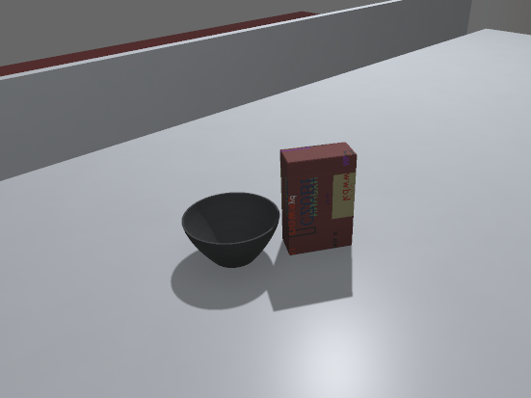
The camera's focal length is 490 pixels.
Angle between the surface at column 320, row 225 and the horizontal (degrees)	90
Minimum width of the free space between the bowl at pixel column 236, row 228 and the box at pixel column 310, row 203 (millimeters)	6
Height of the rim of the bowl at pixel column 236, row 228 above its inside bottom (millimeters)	49
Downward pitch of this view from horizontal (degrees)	30
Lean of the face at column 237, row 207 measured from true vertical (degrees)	25
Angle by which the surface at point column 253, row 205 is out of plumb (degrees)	22
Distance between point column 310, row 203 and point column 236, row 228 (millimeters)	107
